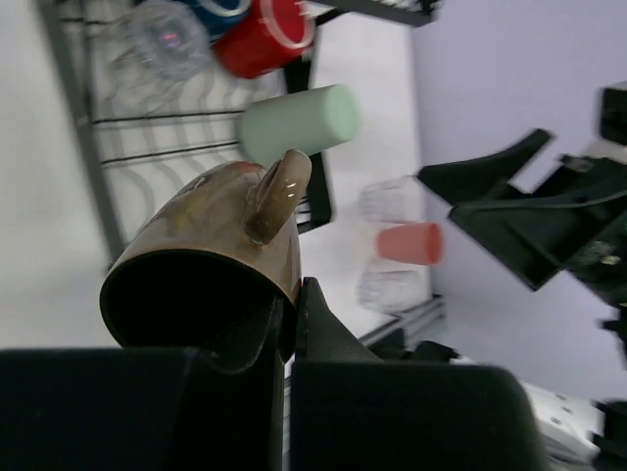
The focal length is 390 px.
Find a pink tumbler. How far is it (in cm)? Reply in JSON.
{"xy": [409, 242], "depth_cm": 66.5}
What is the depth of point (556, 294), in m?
0.75
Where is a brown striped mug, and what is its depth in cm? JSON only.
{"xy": [211, 245], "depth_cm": 11.1}
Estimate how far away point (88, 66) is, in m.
0.37
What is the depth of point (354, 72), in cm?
68.3
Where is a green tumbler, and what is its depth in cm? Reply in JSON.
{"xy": [299, 122], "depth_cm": 41.5}
